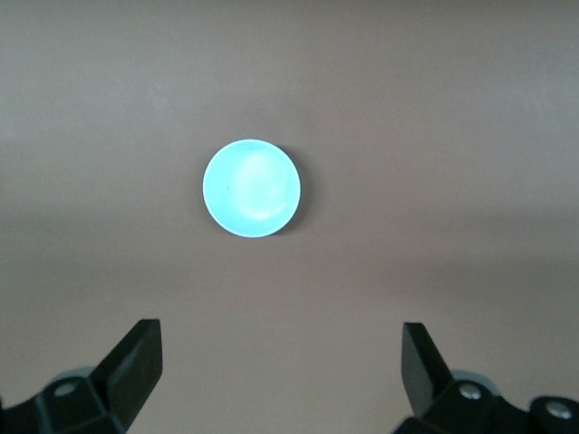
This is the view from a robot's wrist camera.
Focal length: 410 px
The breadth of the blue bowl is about 124 mm.
